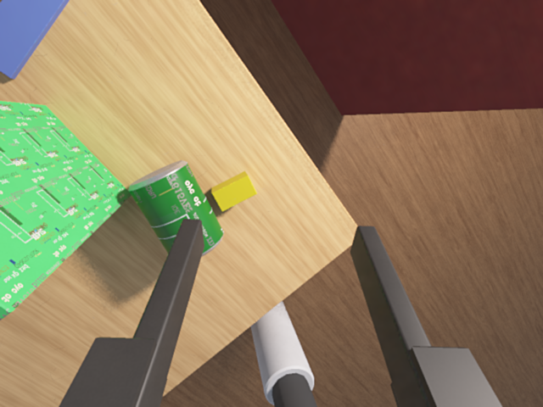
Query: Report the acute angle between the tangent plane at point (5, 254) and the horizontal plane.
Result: 90°
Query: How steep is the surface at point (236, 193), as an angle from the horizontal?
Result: 0°
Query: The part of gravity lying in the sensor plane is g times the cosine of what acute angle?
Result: 70°
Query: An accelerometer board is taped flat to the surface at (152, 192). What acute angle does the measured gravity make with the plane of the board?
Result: 79°
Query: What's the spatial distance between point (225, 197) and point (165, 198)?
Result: 8 centimeters
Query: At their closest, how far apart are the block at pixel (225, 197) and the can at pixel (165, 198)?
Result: 1 centimeter
